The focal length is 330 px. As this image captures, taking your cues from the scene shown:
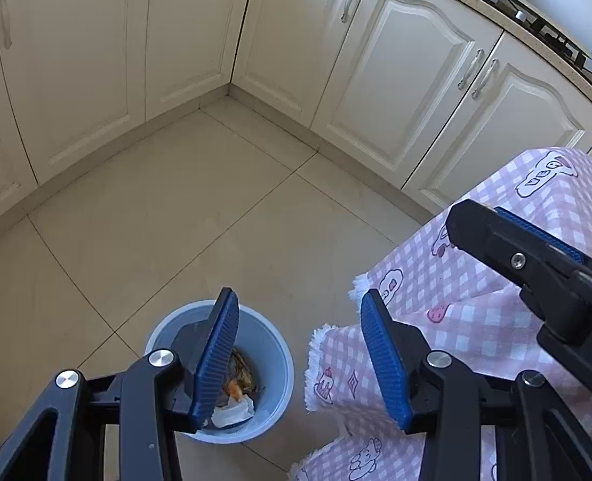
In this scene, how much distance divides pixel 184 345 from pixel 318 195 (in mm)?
1080

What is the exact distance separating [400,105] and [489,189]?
71.0 cm

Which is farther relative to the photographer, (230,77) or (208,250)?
(230,77)

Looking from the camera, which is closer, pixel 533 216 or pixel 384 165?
pixel 533 216

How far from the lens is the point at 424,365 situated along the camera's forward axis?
0.074 metres

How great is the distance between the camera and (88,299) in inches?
28.35

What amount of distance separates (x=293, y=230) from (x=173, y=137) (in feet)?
1.847

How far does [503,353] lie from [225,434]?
510 mm

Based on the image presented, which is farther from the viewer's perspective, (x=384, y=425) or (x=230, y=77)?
(x=230, y=77)

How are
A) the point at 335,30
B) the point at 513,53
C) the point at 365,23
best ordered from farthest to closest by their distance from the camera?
the point at 335,30, the point at 365,23, the point at 513,53

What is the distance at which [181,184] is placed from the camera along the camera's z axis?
100.5 centimetres

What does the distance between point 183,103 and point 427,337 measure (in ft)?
3.824

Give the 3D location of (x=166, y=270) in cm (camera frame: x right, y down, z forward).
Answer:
(-34.8, 8.4, 83.7)

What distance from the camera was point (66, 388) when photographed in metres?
0.060

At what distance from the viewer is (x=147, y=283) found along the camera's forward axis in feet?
2.623

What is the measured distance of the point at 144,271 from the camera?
32.05 inches

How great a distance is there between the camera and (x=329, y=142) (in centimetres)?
119.9

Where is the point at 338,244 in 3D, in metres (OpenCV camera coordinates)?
(0.137, 0.013, 1.049)

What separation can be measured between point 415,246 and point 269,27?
0.982 meters

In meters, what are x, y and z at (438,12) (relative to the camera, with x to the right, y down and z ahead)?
(0.394, -0.617, 0.682)

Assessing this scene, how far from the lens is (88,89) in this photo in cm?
70.2

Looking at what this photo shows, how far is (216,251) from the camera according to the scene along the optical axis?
91.3 cm

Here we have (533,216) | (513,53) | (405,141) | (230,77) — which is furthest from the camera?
(230,77)
